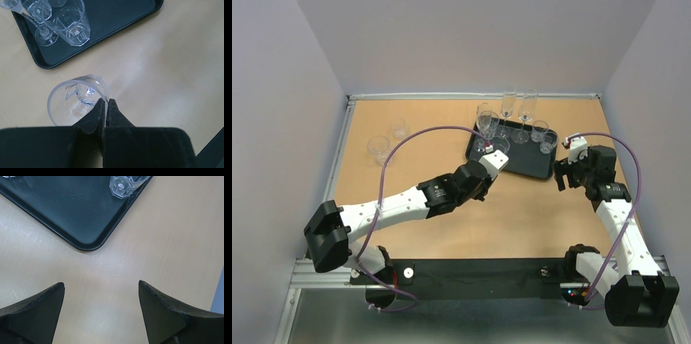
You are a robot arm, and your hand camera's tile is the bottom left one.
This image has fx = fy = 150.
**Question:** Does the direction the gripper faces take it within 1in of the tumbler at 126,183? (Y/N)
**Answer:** N.

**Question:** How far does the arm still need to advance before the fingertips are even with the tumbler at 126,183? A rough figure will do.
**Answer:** Approximately 0.23m.

